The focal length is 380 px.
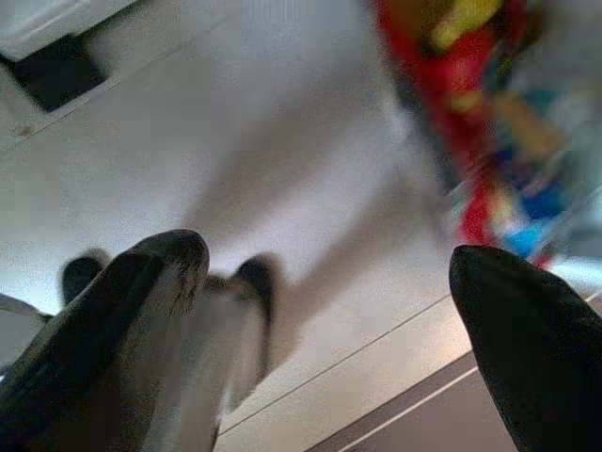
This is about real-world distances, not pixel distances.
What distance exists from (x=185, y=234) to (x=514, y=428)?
0.269 feet

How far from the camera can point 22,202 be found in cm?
62.3

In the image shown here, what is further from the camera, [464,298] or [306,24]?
[306,24]

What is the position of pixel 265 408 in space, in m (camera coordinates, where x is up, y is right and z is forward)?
(-0.322, -0.063, 0.670)

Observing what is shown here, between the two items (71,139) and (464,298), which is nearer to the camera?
(464,298)

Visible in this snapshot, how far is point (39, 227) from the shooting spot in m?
0.627

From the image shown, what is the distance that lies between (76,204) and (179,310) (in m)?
0.640

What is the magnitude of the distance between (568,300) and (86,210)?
2.252 feet

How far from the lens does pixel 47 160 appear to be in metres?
0.618

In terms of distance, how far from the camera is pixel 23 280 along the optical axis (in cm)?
63.4

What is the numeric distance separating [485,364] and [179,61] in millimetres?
647

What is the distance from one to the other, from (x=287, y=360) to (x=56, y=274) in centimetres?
41.2

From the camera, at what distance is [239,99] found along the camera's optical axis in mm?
624

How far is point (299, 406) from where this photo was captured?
66.7cm

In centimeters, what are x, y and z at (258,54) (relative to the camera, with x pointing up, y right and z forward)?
(27.5, -7.1, 62.0)

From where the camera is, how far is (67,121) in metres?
0.612

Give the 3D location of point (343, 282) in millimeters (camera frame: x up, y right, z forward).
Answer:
(-99, 71, 652)

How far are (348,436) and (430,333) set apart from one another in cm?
22.5

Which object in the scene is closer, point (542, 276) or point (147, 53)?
point (542, 276)

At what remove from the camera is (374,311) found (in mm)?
658

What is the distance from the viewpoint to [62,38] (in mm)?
573
